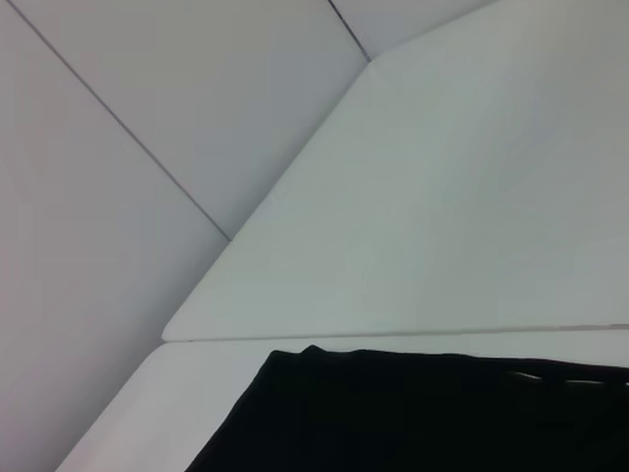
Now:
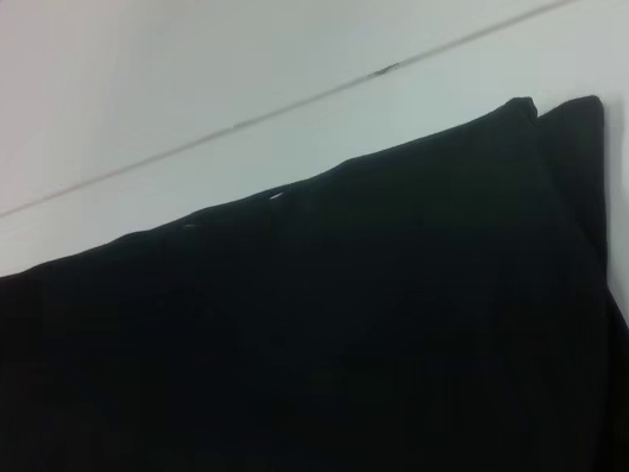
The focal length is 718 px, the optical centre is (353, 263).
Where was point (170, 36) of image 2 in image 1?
[526, 193]
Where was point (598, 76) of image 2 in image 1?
out of view
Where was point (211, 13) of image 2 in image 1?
[579, 179]
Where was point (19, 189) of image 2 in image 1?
[342, 313]
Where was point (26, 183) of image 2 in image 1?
[350, 309]
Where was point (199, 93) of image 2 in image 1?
[564, 268]
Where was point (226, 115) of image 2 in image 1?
[603, 306]
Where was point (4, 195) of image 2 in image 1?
[324, 314]
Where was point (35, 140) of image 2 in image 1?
[361, 265]
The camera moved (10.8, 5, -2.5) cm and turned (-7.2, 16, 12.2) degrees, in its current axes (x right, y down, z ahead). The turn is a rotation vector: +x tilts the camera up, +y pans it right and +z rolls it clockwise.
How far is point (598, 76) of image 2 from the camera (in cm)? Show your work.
In image 1: out of view, so can't triangulate
Depth ~ 32.2 cm
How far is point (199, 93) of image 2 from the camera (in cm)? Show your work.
In image 1: (564, 268)
Lens distortion: small
With the camera's turn undone = (564, 268) rotated by (7.2, -16, -12.2) degrees = (347, 157)
Parallax in x = 347 - 199 = 148 px
Pixels from centre = 347 - 353 = -6 px
Depth = (focal length * move right - pixels from centre * move ahead) / parallax = (718 * 10.8 - (-6) * (-2.5)) / 148 = (7754.4 - 15) / 148 = 7739.4 / 148 = 52.3 cm
